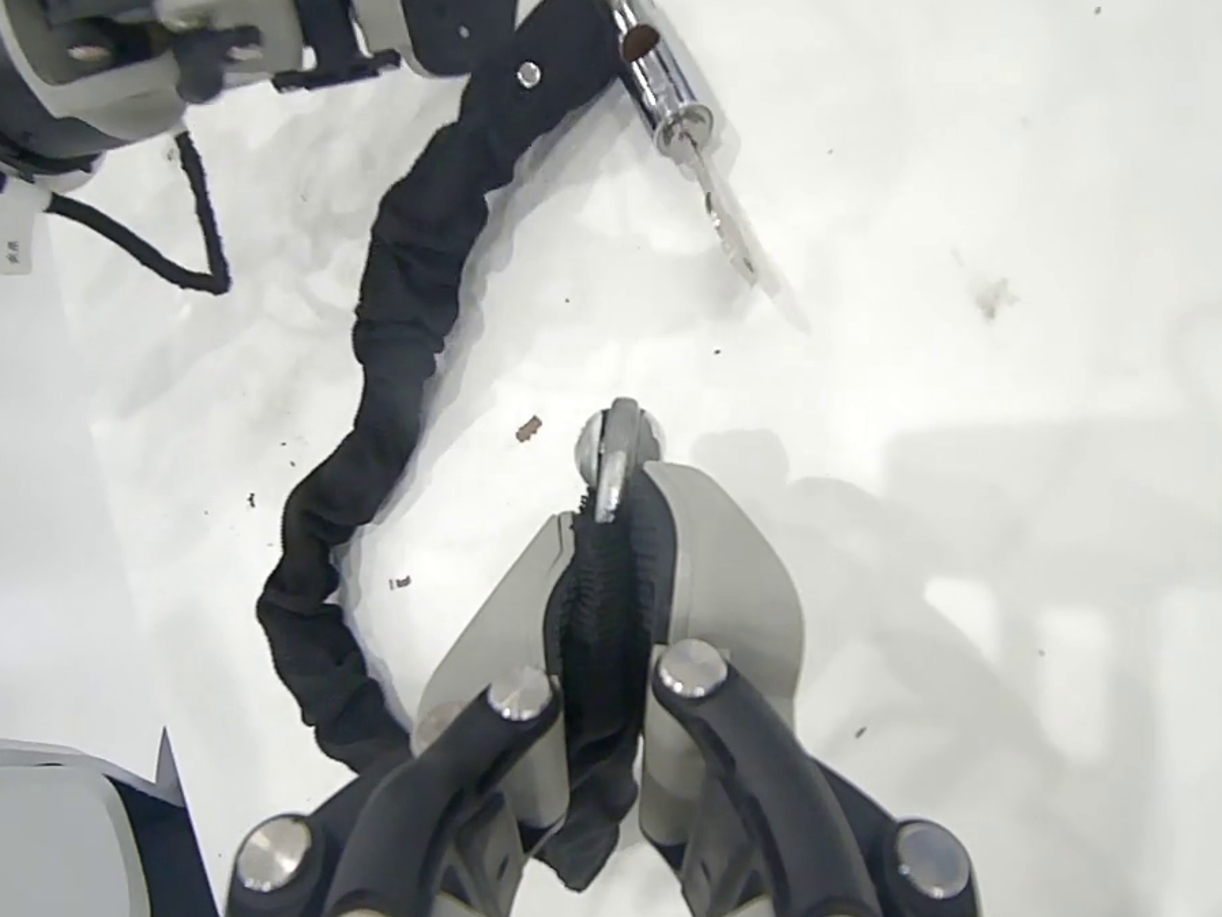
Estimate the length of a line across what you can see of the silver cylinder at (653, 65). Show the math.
Physical size: about 1.8 cm
Edges: (623, 81), (683, 51)
Size in the image = sqrt((683 - 623)^2 + (81 - 51)^2) = 67 px
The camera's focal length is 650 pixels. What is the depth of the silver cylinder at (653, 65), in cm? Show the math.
Depth = focal length * physical size / size in the image = 650 * 1.8 / 67 = 17.5 cm
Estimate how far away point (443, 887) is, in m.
0.065
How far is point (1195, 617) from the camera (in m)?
0.117
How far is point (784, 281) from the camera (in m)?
0.163
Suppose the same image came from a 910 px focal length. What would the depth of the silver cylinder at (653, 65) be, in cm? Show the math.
Depth = focal length * physical size / size in the image = 910 * 1.8 / 67 = 24.4 cm
